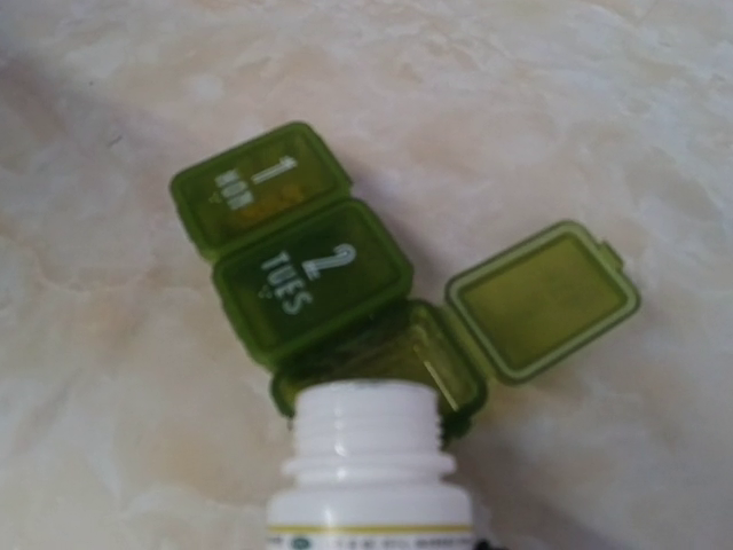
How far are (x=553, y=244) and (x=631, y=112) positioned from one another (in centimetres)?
9.0

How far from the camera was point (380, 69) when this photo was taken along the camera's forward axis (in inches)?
8.05

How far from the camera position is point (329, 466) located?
0.289 feet

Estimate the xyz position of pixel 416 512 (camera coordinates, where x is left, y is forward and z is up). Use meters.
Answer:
(-0.008, 0.079, -0.034)

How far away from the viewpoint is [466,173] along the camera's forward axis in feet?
0.584

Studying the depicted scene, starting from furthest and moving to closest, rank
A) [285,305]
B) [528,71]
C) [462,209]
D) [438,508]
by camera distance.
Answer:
[528,71] → [462,209] → [285,305] → [438,508]

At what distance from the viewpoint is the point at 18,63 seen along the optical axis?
210 mm

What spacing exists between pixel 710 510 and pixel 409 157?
13.1 centimetres

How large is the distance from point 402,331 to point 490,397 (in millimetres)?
33

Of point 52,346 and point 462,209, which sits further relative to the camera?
point 462,209

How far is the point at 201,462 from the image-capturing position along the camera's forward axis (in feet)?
0.428

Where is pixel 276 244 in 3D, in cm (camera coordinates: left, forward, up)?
(1.9, 13.2, 0.7)

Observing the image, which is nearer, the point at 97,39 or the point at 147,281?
the point at 147,281

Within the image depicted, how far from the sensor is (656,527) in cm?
12.2

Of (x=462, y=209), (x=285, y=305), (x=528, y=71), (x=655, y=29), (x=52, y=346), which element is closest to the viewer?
(x=285, y=305)

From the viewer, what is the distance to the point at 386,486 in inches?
3.21

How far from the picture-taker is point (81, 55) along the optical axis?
211 millimetres

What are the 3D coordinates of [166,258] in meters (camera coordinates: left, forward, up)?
(0.055, 0.160, 0.005)

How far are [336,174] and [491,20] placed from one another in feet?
0.420

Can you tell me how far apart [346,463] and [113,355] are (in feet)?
0.276

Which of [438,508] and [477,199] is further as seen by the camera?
[477,199]

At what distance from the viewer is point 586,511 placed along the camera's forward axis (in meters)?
0.125

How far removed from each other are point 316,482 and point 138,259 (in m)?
0.100
